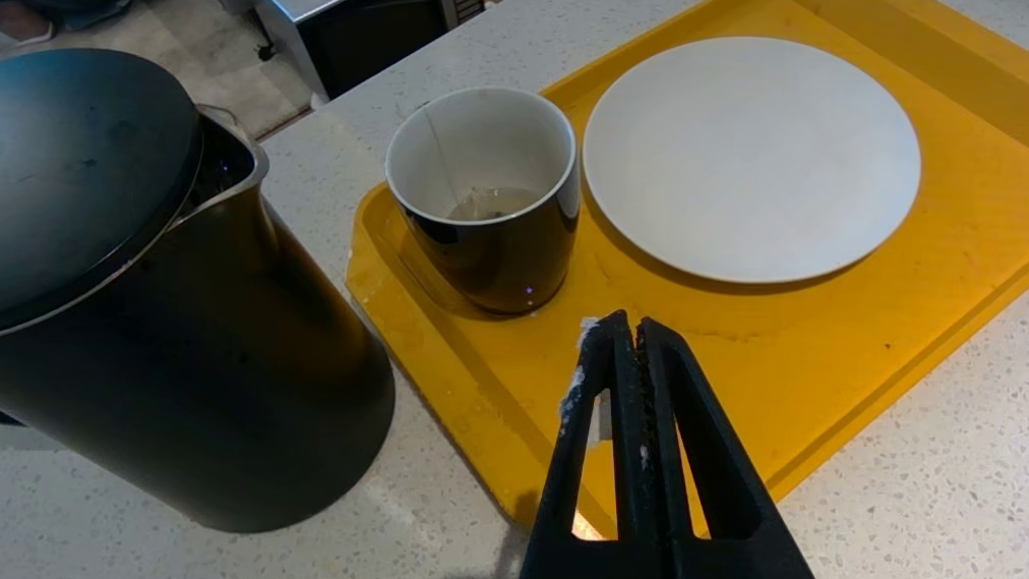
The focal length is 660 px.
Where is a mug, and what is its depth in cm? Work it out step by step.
Position in the image: (483, 165)
Edge pixels: (478, 87), (489, 310)
Size in the image = √((489 − 478)² + (310 − 87)²) = 223 px
Real size ≈ 11.1 cm
Depth = focal length × real size / size in the image = 660 × 11.1 / 223 = 32.9 cm
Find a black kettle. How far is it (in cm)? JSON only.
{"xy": [139, 325], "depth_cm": 20.0}
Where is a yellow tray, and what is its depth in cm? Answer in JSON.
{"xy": [812, 348], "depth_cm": 35.5}
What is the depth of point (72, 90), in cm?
21.5
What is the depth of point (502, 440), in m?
0.313
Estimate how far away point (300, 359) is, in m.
0.268
